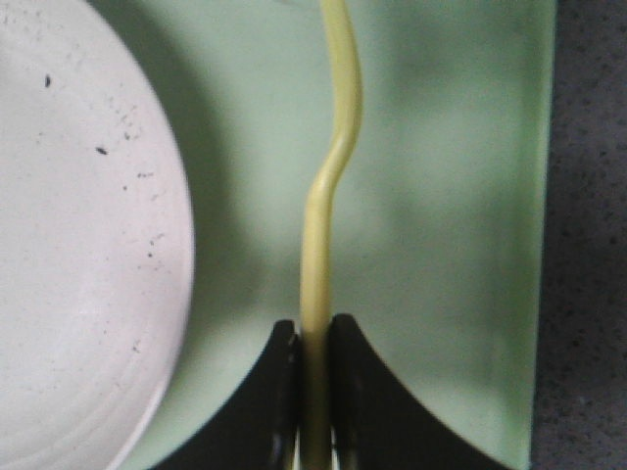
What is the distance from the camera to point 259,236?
0.158 m

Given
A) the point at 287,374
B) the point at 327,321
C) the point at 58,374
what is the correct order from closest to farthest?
the point at 287,374 < the point at 327,321 < the point at 58,374

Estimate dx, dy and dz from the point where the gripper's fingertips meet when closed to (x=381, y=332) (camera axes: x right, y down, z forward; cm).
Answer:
(2.0, 0.3, 3.8)

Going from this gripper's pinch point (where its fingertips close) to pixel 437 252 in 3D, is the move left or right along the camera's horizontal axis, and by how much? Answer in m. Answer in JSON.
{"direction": "right", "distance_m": 0.037}

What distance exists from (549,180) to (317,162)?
0.238ft

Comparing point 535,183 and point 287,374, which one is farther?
point 535,183

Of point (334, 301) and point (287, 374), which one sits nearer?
point (287, 374)

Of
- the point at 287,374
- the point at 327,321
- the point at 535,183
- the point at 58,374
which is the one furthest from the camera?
the point at 58,374

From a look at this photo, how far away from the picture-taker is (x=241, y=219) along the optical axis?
0.158m

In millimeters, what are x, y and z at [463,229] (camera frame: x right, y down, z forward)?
(48, 2, 152)

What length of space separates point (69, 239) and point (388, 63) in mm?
120

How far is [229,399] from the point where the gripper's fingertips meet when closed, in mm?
40

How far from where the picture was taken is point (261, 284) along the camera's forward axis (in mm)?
158

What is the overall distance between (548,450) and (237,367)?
0.334 ft

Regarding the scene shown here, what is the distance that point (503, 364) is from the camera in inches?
5.91

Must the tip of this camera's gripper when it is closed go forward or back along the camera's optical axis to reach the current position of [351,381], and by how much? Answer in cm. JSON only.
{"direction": "back", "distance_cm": 3.3}

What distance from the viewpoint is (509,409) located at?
0.148 meters

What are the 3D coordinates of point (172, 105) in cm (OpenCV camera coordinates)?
(-4.5, -3.9, 16.0)

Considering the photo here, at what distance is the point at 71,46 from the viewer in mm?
155

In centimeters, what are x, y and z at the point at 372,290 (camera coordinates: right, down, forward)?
(2.0, 2.1, 15.5)

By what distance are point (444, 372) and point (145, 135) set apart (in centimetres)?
11.9

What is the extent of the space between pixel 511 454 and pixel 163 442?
0.366 ft

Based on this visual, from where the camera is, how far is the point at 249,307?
0.159 m

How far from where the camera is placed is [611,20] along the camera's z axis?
150mm

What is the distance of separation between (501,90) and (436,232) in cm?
4.8

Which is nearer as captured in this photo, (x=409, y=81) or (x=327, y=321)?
(x=327, y=321)

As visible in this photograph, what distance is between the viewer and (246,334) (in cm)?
15.9
